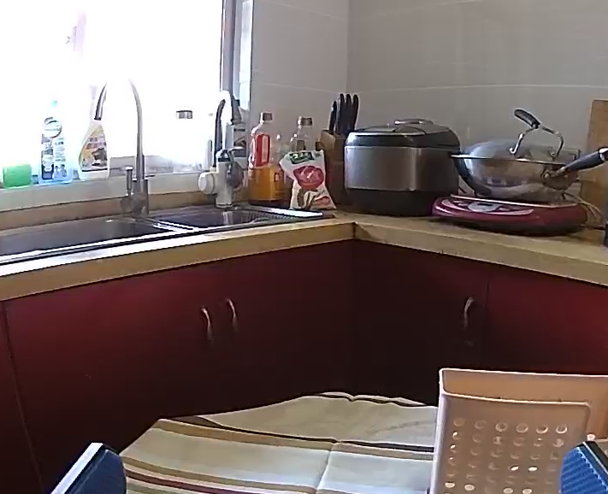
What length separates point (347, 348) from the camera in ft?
4.137

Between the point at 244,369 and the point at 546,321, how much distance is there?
598 mm

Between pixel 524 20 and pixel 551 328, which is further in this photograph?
pixel 524 20

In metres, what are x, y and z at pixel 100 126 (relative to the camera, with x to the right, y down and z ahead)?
(-0.576, -0.350, 1.390)

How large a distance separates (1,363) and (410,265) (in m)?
0.823

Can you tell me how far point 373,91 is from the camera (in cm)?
187.2

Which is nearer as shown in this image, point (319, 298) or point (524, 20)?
point (319, 298)

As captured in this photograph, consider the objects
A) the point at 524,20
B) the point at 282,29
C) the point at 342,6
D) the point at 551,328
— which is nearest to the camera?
the point at 551,328

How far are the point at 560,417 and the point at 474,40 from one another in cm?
143.3

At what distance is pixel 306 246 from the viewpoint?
1122 mm

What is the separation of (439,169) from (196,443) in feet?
3.138

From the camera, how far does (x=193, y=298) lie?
3.095 ft

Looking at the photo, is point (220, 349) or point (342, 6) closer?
point (220, 349)

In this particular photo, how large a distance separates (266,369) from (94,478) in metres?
1.015

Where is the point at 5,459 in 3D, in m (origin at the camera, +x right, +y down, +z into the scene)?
(-0.498, 0.330, 0.712)

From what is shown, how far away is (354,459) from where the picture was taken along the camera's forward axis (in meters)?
0.571

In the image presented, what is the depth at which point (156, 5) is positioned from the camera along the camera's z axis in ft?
5.012

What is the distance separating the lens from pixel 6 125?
1.264 metres

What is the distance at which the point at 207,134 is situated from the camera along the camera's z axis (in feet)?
5.492

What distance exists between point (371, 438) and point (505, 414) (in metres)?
0.262

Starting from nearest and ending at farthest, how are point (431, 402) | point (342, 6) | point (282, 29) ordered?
1. point (431, 402)
2. point (282, 29)
3. point (342, 6)

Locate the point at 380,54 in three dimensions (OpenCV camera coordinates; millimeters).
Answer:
(270, -711, 1827)

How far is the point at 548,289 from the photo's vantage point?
2.874 ft
